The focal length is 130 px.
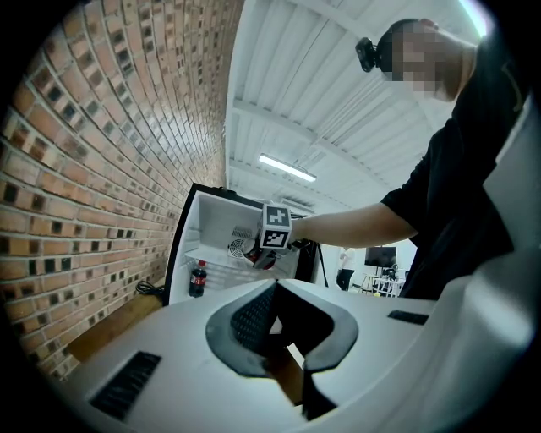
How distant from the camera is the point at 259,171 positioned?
3.51 meters

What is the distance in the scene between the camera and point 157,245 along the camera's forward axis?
2.695 feet

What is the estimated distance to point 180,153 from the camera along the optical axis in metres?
0.81

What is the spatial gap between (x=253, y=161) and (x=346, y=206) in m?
3.75

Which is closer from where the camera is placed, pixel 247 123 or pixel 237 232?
pixel 237 232

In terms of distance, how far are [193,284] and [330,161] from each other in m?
2.98

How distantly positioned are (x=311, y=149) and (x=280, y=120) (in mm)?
898

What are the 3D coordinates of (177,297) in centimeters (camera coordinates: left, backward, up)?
(33.2, -33.1, -29.5)

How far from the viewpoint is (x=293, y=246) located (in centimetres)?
34.7

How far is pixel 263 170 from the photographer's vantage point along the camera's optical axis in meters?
3.54

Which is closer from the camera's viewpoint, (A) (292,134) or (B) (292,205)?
(A) (292,134)

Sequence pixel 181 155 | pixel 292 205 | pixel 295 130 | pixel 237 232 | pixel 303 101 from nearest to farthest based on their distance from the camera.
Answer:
pixel 237 232
pixel 181 155
pixel 303 101
pixel 295 130
pixel 292 205

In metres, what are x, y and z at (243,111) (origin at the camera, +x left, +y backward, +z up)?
(0.462, -1.596, 1.533)

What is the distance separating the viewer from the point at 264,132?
2.18 metres

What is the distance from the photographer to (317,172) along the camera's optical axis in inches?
118.49

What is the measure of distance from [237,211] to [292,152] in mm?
2516

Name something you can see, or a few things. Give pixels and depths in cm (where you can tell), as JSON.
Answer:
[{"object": "dark cable", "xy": [152, 289]}, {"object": "cola bottle", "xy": [197, 278], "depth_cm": 44.3}]

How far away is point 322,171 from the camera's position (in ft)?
9.59
